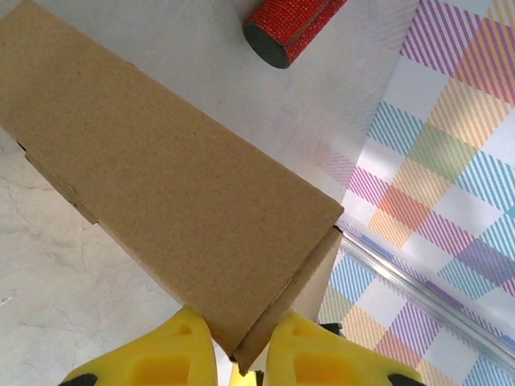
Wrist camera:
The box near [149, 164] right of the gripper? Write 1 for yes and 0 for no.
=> 0
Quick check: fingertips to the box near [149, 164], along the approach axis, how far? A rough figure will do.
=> 27 millimetres or so.
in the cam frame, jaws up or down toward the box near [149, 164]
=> Direction: up.
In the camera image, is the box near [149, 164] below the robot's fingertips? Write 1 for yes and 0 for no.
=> 0.
